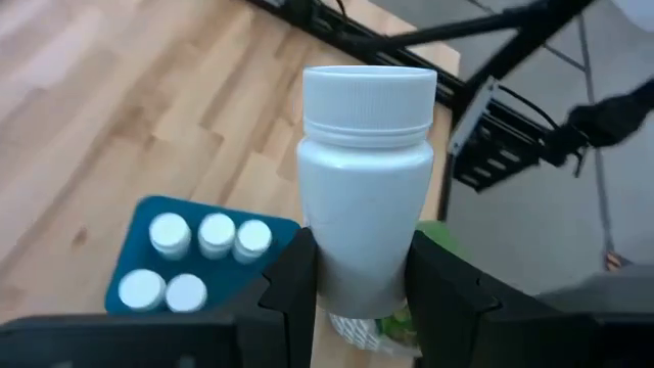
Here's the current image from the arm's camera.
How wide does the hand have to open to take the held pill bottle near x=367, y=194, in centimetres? 3.3cm
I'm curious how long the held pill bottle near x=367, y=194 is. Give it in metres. 0.073m
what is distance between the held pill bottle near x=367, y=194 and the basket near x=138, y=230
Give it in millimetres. 356mm
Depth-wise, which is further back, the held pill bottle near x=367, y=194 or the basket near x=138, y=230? the basket
